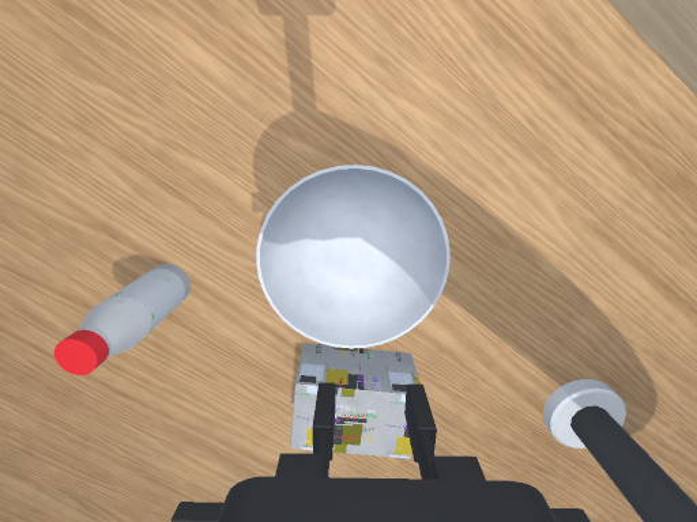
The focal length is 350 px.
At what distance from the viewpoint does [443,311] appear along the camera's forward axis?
0.40m

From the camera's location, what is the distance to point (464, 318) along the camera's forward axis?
40.1cm

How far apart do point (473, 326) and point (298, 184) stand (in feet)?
0.84

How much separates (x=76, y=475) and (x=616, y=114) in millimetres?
764

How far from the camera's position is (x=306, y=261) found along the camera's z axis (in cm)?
37.0

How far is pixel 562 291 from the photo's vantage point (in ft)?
1.28

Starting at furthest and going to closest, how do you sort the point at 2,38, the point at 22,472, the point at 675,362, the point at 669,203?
the point at 22,472
the point at 675,362
the point at 669,203
the point at 2,38

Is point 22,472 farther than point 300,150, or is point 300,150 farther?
point 22,472

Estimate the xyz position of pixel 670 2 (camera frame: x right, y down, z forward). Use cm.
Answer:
(88.1, -71.0, 96.2)

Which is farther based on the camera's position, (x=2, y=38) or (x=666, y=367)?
(x=666, y=367)

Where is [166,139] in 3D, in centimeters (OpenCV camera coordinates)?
(-17.5, -11.7, 33.8)

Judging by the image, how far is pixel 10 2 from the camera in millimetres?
302

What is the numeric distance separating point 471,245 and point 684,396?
0.35 metres

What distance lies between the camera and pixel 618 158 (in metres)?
0.35

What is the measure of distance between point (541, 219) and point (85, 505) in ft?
2.28

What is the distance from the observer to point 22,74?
320 millimetres

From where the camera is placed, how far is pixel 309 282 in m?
0.37
